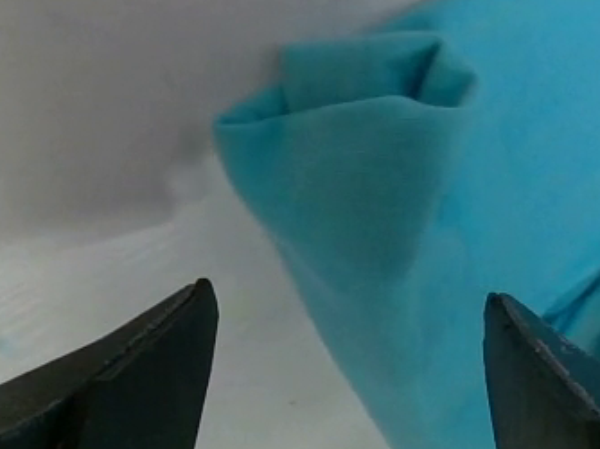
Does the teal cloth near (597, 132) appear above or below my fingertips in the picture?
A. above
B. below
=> A
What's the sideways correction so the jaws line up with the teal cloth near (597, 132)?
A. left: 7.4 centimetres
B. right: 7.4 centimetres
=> B
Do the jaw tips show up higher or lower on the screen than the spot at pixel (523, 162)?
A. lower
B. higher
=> A
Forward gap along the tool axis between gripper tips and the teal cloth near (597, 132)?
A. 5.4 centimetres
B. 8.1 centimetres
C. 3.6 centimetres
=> B
